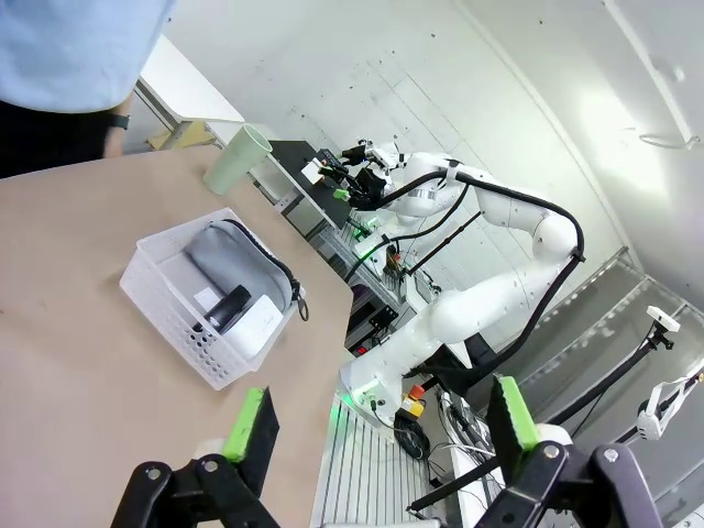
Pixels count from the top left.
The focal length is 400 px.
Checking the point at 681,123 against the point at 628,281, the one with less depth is the point at 681,123.
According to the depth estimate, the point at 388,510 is 0.8 meters from the camera.
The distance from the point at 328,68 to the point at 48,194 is 2.9 meters.
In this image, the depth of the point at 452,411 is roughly 1.2 meters.
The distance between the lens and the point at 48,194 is 0.4 meters.
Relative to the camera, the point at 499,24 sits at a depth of 2.5 meters.
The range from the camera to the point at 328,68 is 2.9 meters.
